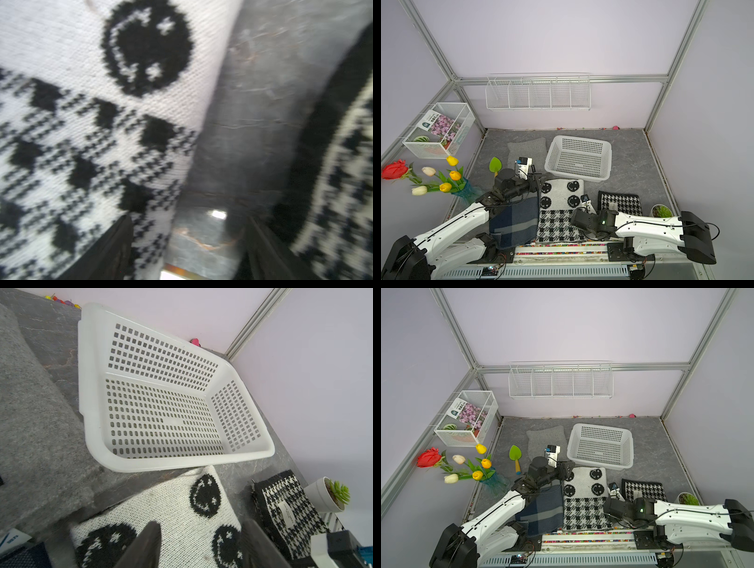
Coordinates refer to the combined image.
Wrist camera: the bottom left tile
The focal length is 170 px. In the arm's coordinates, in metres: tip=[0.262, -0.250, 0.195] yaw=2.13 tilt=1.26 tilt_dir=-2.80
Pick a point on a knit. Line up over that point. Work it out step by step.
Knit: at (179, 511)
Spot straight below the gripper: (114, 563)
Offset right in the picture ≈ 0.081 m
Offset up in the picture ≈ 0.069 m
Picture right, in the arm's axes = (cos(yaw), sin(yaw)) = (cos(2.13), sin(2.13)) = (-0.531, 0.848)
Picture up, in the arm's axes = (-sin(yaw), cos(yaw)) = (-0.848, -0.531)
Move = offset right * picture right + offset up * picture up = 0.081 * (-0.531, 0.848) + 0.069 * (-0.848, -0.531) = (-0.102, 0.032) m
Target = tip + move = (0.262, -0.250) + (-0.102, 0.032) = (0.160, -0.218) m
Length of the move = sqrt((-0.102)^2 + 0.032^2) = 0.107 m
Lined up before the move (within 0.02 m)? 0.107 >= 0.02, so no
